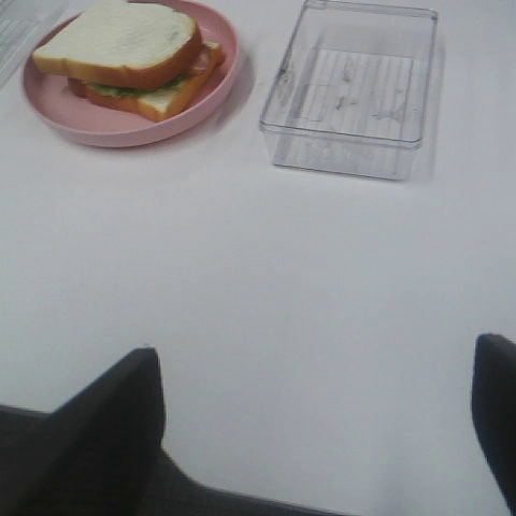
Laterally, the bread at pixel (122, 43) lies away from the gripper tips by 157 millimetres left.
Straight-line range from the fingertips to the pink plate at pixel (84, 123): 447 millimetres.
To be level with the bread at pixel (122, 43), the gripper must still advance 409 millimetres.
